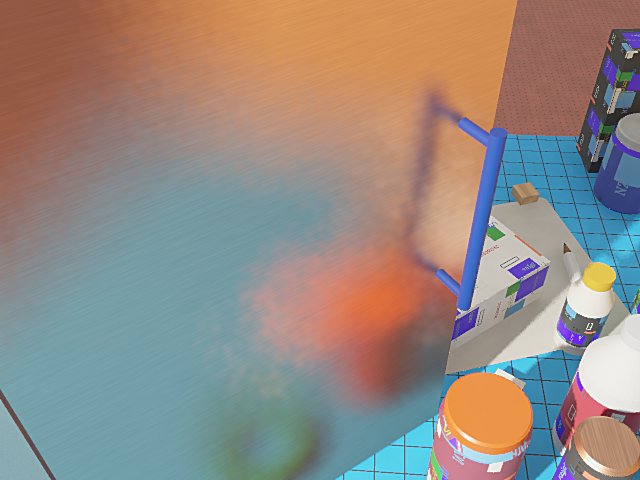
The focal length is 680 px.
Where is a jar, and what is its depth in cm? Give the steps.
Pixel: (481, 430)
Endpoints: (437, 421), (529, 440)
Span in the image = sqrt((529 - 437)**2 + (440 - 421)**2) = 94 px
Real span ~ 7.4 cm
Distance = focal length * real span / span in the image = 680 * 7.4 / 94 = 53.5 cm
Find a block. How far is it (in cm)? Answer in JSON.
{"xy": [525, 193], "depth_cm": 93.7}
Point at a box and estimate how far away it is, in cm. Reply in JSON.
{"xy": [611, 96], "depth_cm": 90.3}
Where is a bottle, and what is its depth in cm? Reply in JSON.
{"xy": [585, 309], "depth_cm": 70.7}
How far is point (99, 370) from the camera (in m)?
0.380
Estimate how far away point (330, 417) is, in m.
0.573
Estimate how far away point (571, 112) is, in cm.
225.1
